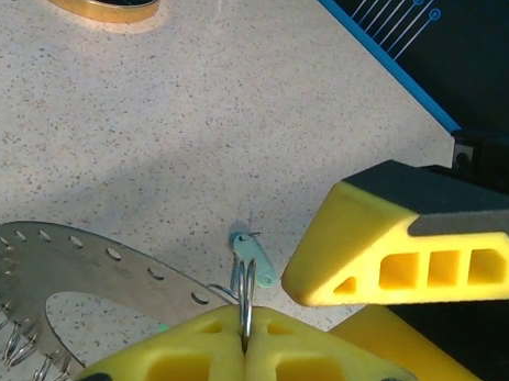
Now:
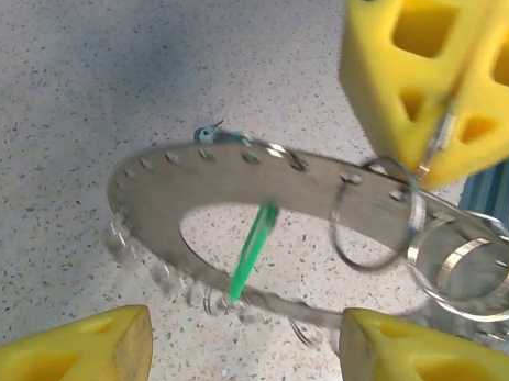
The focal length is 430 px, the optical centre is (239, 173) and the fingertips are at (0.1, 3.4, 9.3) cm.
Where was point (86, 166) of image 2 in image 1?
[127, 233]
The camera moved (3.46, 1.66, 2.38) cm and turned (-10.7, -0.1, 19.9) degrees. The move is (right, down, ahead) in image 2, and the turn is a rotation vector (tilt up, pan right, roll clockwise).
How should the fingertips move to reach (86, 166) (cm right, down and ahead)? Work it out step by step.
Same point in image 1: (127, 233)
Lens distortion: small
With the camera's turn undone = (127, 233) rotated by (10.7, 0.1, -19.9) degrees = (143, 188)
Parallax in x = 143 - 86 = 57 px
Pixels from centre = 143 - 239 = -96 px
Depth = (focal length * move right - pixels from centre * move ahead) / parallax = (430 * 3.46 - (-96) * 2.38) / 57 = (1487.8 - (-228.48)) / 57 = 1716.28 / 57 = 30.1 cm
Right of the camera = (x - centre x) * depth / focal length = (86 - 239) * 30.1 / 430 = -10.7 cm
Down from the camera = (y - centre y) * depth / focal length = (166 - 173) * 30.1 / 430 = -0.5 cm
Offset = (right, down, depth) - fingertips = (-10.7, -0.5, 30.1) - (0.1, 3.4, 9.3) = (-10.8, -3.9, 20.8) cm
Is that point where the fingertips would close? no
